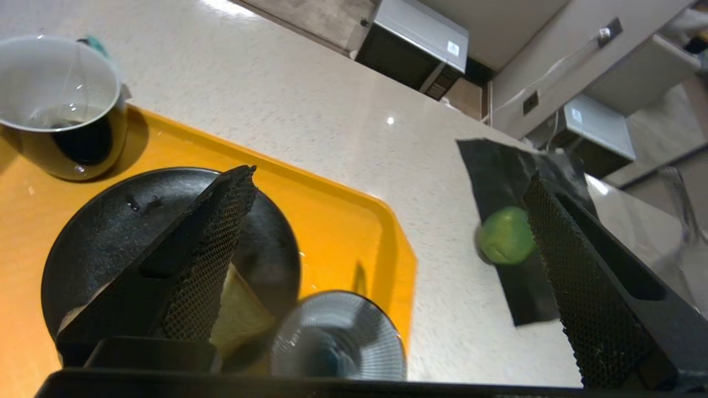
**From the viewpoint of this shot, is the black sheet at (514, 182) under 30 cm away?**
No

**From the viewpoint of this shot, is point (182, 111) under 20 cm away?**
No

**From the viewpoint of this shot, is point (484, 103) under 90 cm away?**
No

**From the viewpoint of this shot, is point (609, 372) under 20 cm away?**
Yes

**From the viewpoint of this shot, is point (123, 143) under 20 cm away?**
No

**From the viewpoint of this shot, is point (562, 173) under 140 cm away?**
Yes

